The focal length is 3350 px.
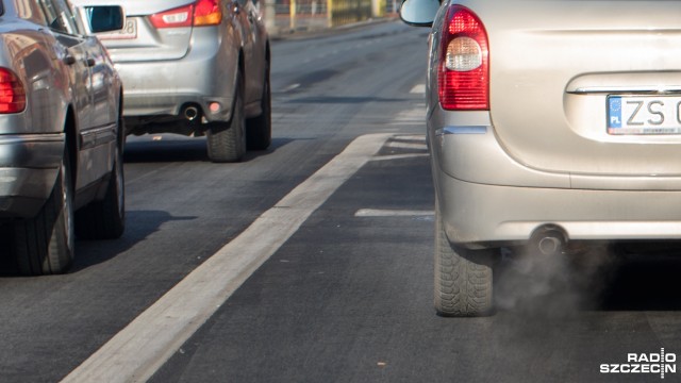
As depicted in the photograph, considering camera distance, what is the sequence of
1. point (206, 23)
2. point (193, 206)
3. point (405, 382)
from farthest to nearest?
point (206, 23) → point (193, 206) → point (405, 382)

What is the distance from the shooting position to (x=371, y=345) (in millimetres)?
12516

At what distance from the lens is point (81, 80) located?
17000mm

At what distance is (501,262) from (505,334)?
3.10m

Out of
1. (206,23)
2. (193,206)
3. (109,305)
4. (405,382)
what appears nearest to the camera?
(405,382)

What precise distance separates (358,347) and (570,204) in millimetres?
989

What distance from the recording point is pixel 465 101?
40.6 feet

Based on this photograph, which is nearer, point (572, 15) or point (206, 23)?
point (572, 15)

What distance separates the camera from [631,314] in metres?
13.5

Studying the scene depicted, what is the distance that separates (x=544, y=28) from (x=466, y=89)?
0.39 metres

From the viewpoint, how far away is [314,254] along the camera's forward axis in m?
17.1

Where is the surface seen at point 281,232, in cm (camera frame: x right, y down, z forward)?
(-33, 23, 1892)

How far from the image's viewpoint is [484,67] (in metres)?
12.3

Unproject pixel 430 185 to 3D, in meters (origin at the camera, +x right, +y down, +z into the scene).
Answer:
(0.63, -0.04, 23.67)

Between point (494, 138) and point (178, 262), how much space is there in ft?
15.8

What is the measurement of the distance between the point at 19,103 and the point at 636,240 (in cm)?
366

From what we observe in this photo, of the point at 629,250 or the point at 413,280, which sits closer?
the point at 629,250

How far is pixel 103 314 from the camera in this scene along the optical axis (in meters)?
13.9

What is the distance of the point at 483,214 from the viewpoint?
12297 millimetres

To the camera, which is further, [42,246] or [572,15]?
[42,246]

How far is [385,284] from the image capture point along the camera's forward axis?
50.0ft

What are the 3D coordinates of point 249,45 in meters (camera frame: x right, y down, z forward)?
(-0.80, -1.28, 29.42)

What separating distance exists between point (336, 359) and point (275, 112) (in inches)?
1249
